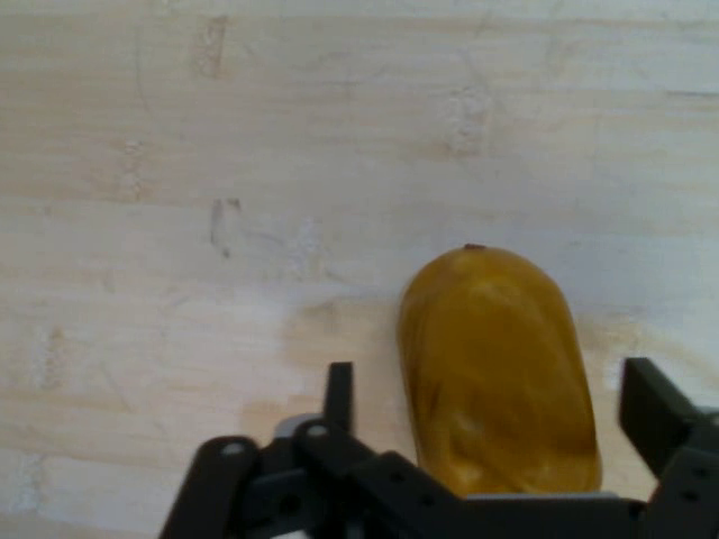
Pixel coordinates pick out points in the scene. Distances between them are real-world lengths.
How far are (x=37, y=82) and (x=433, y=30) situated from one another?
0.154 metres

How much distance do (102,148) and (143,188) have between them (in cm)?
2.3

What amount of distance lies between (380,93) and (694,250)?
0.119 m

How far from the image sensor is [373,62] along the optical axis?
0.248 metres

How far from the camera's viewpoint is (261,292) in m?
0.247

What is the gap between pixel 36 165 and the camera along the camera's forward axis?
264 mm

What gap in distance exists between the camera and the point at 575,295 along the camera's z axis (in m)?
0.229

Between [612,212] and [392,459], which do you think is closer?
[392,459]

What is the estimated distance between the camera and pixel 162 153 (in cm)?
25.7

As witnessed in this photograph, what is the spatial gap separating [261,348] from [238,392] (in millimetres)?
18

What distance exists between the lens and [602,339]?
8.91 inches

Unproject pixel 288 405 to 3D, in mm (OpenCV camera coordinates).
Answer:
(-26, 49, 241)

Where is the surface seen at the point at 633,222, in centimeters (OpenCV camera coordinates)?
(9.1, -1.5, 22.8)

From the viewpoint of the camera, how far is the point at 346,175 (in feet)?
0.805

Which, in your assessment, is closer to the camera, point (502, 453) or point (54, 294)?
point (502, 453)

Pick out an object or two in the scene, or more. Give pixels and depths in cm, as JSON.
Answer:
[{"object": "fruit", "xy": [494, 364], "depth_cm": 19.4}]

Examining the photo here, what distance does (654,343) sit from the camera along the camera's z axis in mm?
224

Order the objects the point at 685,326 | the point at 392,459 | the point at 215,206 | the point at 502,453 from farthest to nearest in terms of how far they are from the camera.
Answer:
the point at 215,206
the point at 685,326
the point at 502,453
the point at 392,459
